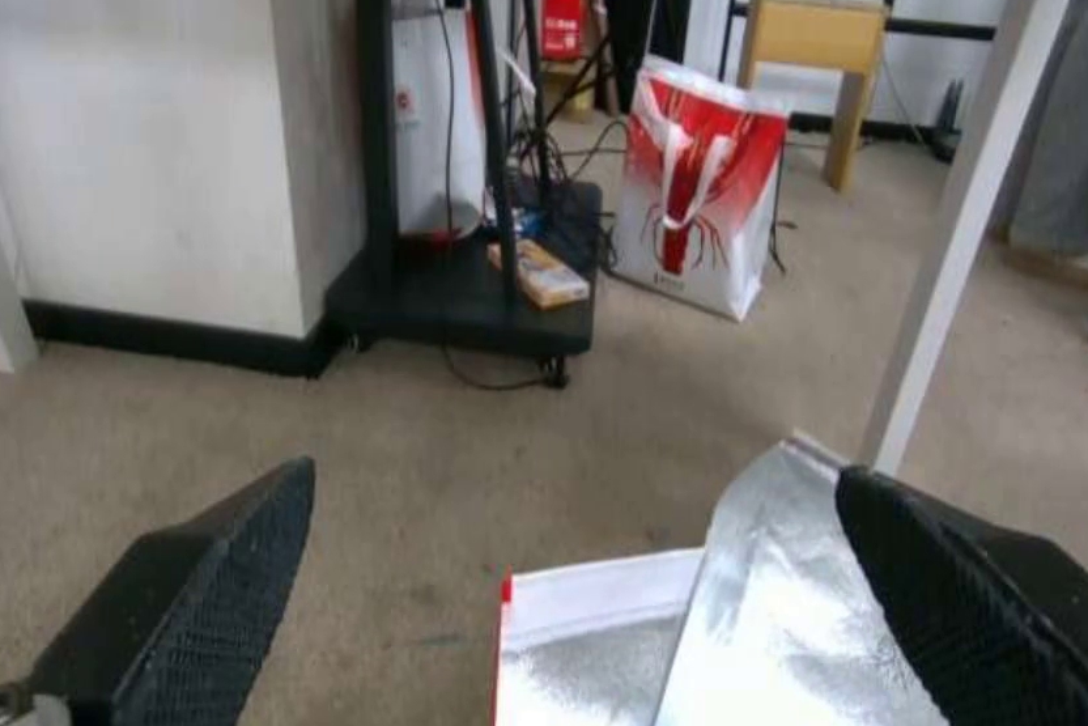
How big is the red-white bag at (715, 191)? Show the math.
True size ≈ 27.8 cm
Endpoints: (624, 177), (773, 200)
Size in the image = sqrt((773 - 624)^2 + (200 - 177)^2) = 151 px
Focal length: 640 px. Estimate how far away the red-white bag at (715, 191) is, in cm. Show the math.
Depth = focal length * true size / size in the image = 640 * 27.8 / 151 = 117.8 cm
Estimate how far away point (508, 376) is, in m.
1.007
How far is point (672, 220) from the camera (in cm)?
119.1
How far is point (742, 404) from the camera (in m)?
1.008
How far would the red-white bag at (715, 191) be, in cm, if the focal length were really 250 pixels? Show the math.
Depth = focal length * true size / size in the image = 250 * 27.8 / 151 = 46.0 cm
